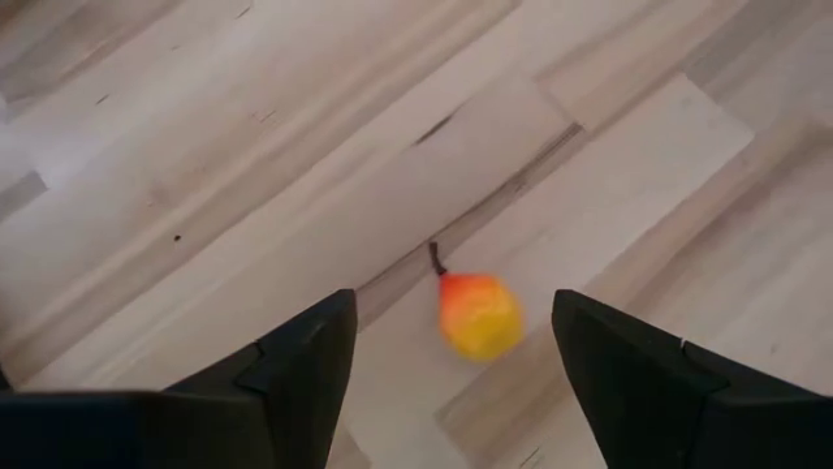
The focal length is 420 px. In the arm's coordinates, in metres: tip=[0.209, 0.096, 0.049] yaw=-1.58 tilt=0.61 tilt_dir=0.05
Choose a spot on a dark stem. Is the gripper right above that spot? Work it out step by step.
Dark stem: pixel (434, 257)
Going straight down, the gripper lands at: (453, 322)
Offset right in the image ≈ -0.007 m
Offset up in the image ≈ 0.028 m
Image right, in the arm's axes = (cos(yaw), sin(yaw)) = (cos(-1.58), sin(-1.58)) = (-0.009, -1.000)
Image up, in the arm's axes = (-sin(yaw), cos(yaw)) = (1.000, -0.009)
Move = offset right * image right + offset up * image up = -0.007 * (-0.009, -1.000) + 0.028 * (1.000, -0.009) = (0.028, 0.007) m
Target = tip + move = (0.209, 0.096) + (0.028, 0.007) = (0.237, 0.103) m
Length of the move = sqrt(0.028^2 + 0.007^2) = 0.029 m
Lined up (within 0.02 m)? 0.029 >= 0.02, so no
